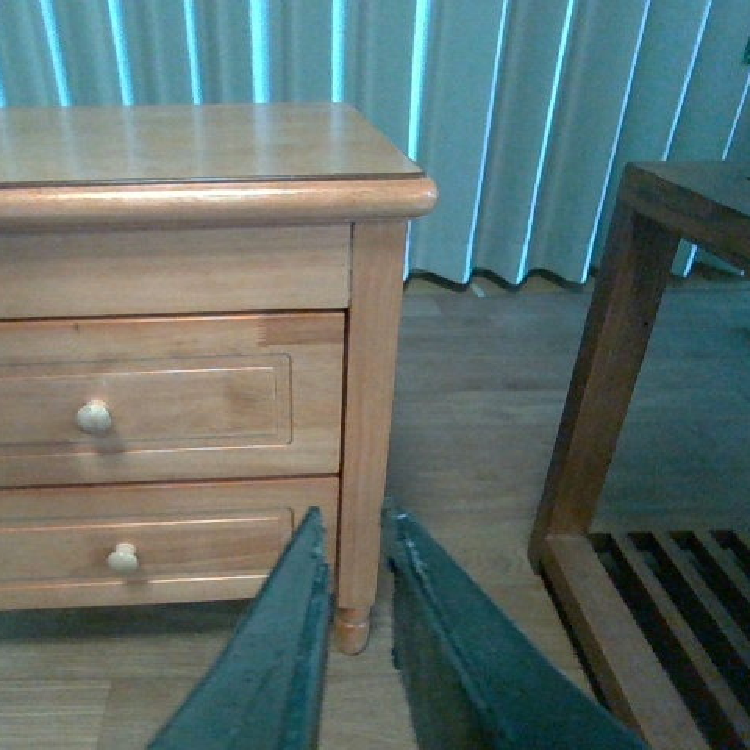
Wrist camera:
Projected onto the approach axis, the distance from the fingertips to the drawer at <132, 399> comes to 320 millimeters.
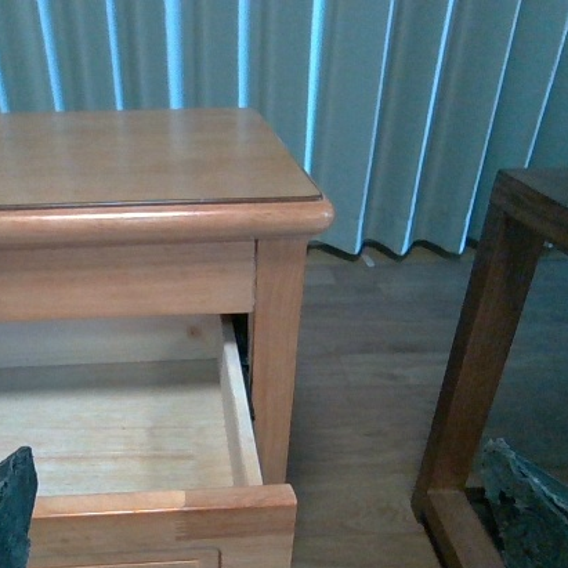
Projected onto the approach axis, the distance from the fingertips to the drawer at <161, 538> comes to 117 millimeters.
